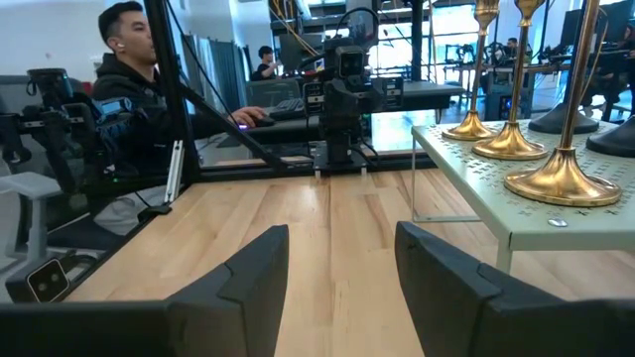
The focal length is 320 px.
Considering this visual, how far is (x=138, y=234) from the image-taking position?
0.550 meters

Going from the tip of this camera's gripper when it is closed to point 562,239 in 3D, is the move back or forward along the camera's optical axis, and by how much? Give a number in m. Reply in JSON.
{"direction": "forward", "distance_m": 0.070}

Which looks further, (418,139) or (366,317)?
(418,139)

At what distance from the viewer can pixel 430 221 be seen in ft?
1.673

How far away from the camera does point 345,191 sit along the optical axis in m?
0.651

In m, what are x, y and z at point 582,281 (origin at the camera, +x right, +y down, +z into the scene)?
(0.300, 0.113, 0.355)

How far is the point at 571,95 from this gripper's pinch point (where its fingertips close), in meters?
0.202

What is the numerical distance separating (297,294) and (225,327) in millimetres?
347

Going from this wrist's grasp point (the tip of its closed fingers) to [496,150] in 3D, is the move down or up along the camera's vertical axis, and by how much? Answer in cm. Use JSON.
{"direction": "up", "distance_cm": 4.8}

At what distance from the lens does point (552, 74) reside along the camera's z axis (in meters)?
4.198

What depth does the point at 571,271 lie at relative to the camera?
373mm

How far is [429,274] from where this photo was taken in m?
0.082

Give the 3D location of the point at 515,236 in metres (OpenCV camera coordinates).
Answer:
(0.115, 0.032, 0.183)

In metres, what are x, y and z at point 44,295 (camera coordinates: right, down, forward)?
(-0.318, 0.135, 0.375)

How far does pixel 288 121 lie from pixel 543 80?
462.5 centimetres

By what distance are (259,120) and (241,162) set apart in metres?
0.274

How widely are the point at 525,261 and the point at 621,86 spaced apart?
4591 mm

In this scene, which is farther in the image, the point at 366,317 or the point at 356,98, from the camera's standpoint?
the point at 356,98

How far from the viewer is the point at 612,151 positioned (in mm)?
287

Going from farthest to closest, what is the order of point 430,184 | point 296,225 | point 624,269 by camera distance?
point 430,184
point 296,225
point 624,269

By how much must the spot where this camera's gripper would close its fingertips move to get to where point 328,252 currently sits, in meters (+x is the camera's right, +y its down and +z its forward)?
(0.010, 0.083, 0.344)

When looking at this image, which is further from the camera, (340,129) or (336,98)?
(340,129)

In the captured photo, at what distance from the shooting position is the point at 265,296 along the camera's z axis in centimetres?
7.0

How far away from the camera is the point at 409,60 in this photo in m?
1.445

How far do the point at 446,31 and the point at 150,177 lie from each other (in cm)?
513.8

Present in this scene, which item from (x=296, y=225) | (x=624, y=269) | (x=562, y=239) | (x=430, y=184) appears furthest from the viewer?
(x=430, y=184)

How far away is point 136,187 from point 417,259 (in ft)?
2.809
